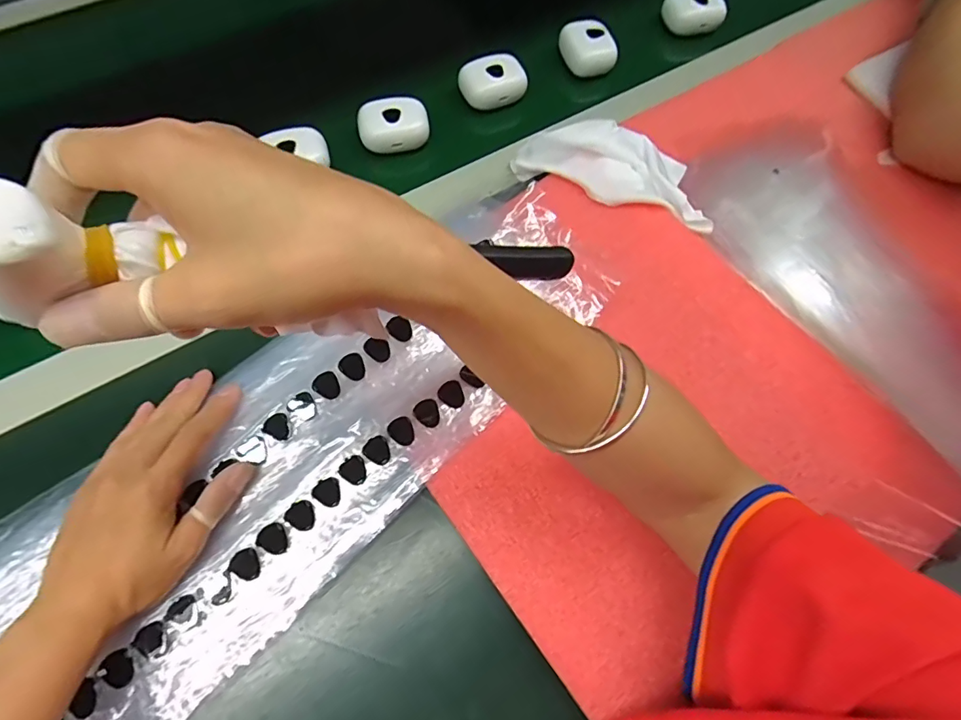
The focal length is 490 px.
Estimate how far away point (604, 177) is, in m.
0.375
